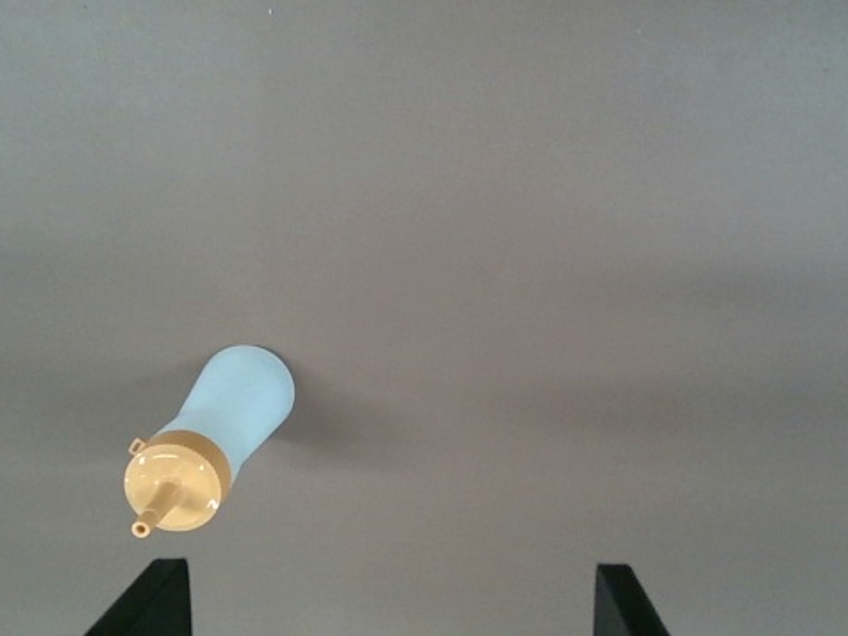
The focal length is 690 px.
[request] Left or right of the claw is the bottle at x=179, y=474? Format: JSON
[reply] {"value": "left"}
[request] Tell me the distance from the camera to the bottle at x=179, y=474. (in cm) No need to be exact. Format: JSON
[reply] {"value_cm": 37}
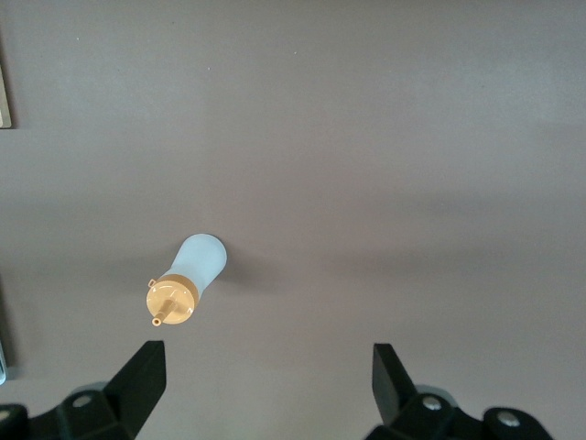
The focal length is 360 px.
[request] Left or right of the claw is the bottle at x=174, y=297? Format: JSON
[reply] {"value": "left"}
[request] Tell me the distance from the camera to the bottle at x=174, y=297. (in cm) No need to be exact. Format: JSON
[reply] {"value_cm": 38}
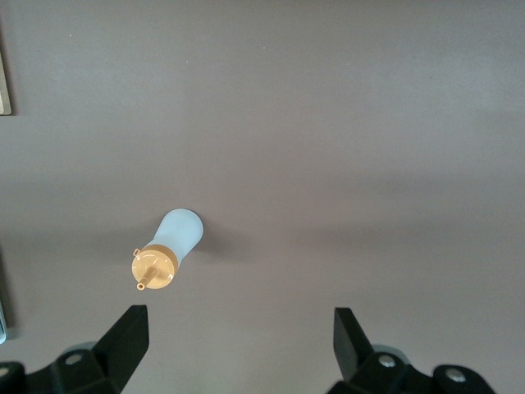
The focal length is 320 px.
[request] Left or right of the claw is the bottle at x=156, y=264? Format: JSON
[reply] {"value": "left"}
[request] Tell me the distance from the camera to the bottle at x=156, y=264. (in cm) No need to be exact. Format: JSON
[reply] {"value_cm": 39}
